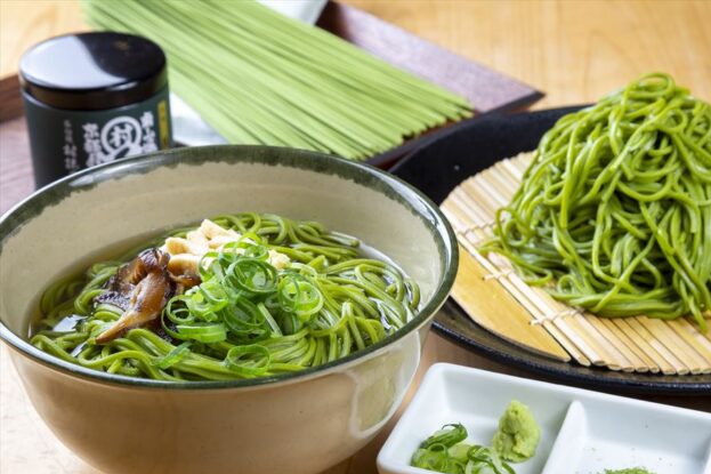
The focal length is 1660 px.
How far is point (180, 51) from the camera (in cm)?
88.2
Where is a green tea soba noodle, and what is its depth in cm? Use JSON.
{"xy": [226, 303], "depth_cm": 55.6}
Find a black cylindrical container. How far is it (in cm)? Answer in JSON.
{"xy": [94, 101], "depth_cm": 73.9}
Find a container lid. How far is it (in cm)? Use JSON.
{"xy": [93, 71], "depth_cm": 74.6}
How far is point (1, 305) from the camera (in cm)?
57.2
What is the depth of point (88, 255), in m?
0.63
